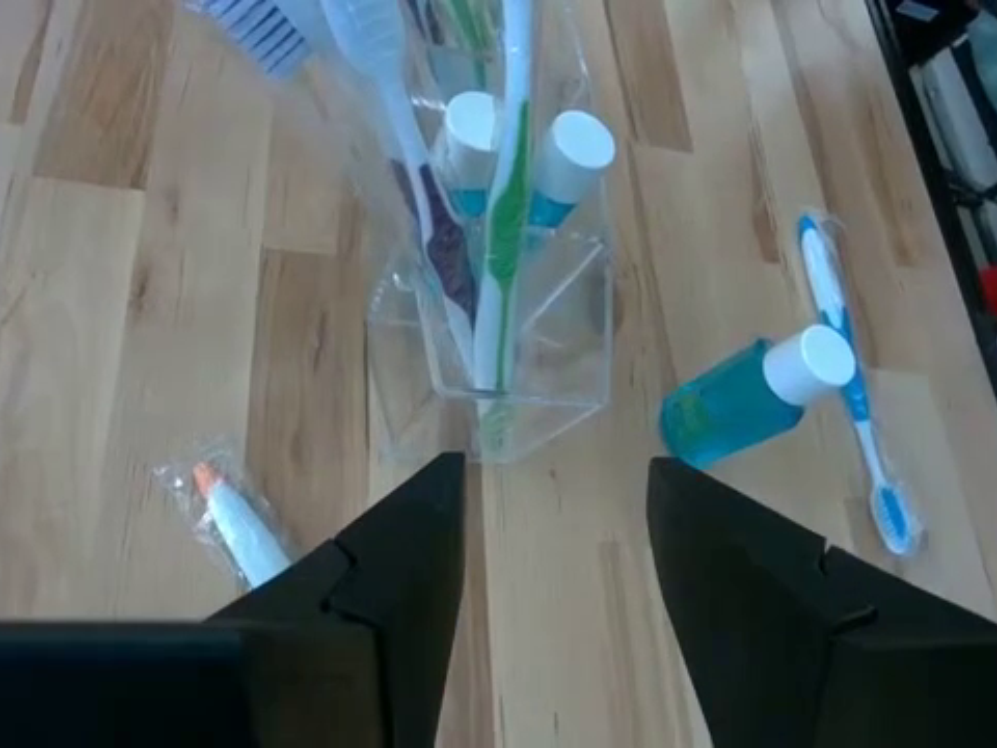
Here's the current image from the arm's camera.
Is the blue toothbrush at <896, 520> leftward or rightward of the gripper? Tell me briefly.
=> That's right.
Where along the depth axis is the blue toothbrush at <896, 520>, counting from the camera? In inches, please. Tell me briefly.
=> The depth is 12.4 inches.
